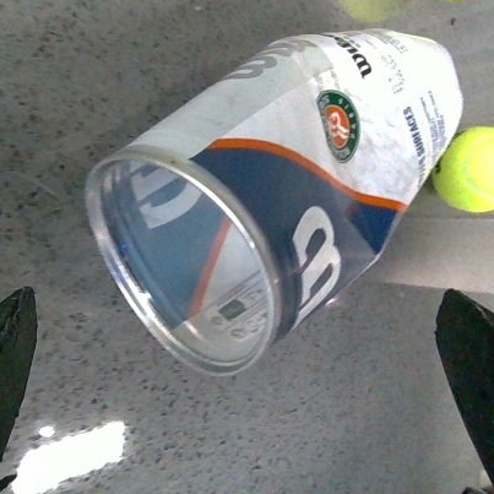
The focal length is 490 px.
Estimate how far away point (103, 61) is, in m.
0.17
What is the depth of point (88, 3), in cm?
17.1
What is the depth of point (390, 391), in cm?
33.7
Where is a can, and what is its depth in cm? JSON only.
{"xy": [254, 202], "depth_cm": 12.6}
